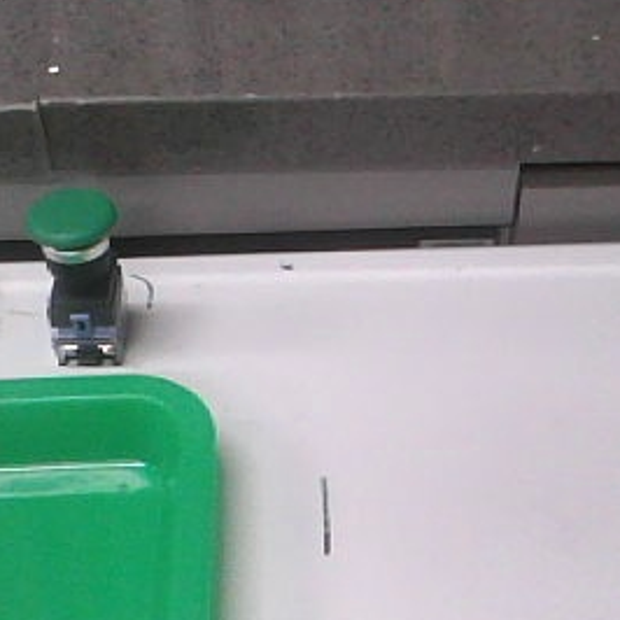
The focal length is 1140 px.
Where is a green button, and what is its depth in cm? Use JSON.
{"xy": [75, 217], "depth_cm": 48.4}
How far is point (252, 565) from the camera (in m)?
0.435
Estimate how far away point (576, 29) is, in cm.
56.3
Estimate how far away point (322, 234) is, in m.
0.589
